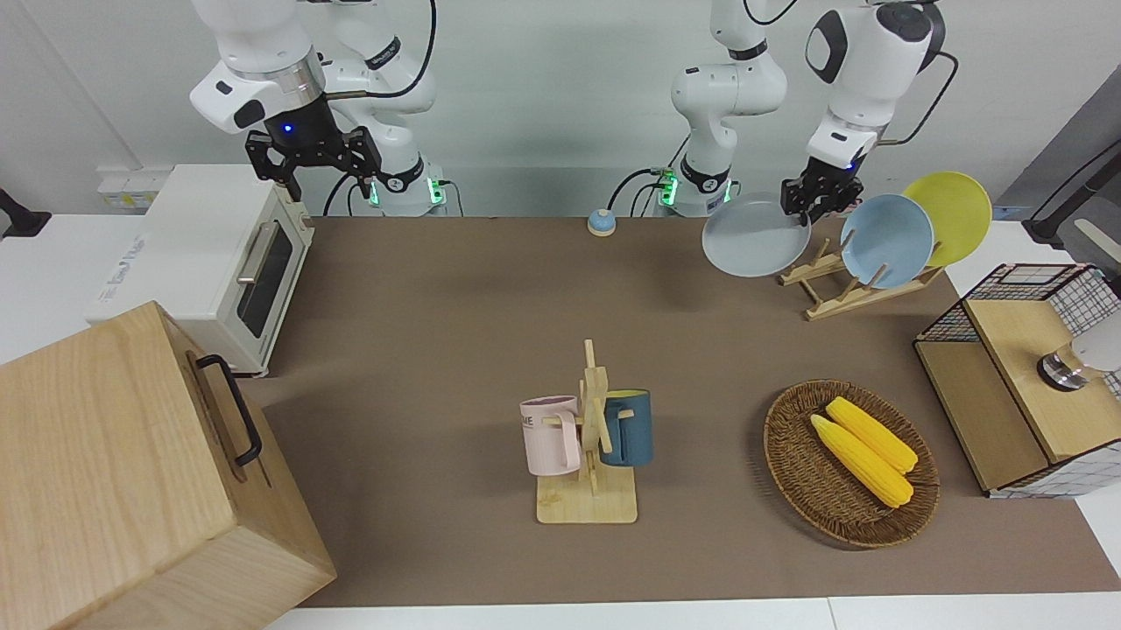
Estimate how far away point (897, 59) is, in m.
0.679
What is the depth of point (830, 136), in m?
0.770
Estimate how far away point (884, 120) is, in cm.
74.9
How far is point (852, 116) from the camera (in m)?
0.751
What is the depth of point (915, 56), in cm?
67.9
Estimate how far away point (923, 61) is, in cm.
77.0
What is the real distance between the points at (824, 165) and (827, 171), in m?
0.010
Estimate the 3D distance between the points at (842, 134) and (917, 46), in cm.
13.0
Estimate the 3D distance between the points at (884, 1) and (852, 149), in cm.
26.0
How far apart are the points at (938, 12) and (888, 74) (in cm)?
16.1
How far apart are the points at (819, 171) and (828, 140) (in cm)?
8.1
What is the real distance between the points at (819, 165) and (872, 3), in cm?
26.5
